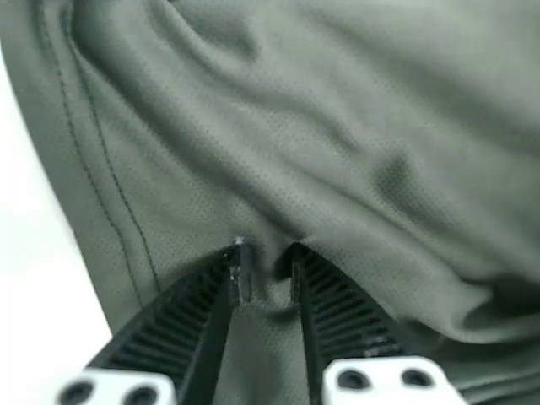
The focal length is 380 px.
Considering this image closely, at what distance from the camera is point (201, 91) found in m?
0.12

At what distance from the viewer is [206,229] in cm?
12.6

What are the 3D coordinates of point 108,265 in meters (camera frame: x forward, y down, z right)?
(0.129, 0.021, -0.054)

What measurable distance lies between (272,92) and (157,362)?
0.259ft

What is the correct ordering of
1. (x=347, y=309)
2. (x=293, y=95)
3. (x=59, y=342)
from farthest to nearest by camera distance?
(x=59, y=342) → (x=293, y=95) → (x=347, y=309)

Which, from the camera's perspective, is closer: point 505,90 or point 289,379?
point 505,90

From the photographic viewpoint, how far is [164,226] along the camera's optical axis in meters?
0.13

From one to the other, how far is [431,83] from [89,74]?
0.339 ft

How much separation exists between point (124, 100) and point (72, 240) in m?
0.05

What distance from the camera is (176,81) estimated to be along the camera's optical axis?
11.3 cm

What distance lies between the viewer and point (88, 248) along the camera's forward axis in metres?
0.13

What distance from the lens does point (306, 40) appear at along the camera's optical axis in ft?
0.37

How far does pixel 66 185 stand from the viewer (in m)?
0.12

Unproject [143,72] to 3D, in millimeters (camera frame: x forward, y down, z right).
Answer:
(112, -38, -37)

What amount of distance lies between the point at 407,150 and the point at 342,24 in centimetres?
4.3

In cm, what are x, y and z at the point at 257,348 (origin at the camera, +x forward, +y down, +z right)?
(13.9, 5.3, -0.4)

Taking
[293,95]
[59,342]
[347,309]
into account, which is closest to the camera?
[347,309]

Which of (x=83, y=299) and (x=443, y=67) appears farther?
(x=83, y=299)

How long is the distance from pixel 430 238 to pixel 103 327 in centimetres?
12.0

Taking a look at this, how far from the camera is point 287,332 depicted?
136mm

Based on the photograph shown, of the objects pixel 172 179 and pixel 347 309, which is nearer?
pixel 347 309

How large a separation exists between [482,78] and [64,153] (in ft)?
0.42

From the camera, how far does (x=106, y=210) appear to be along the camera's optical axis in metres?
0.12
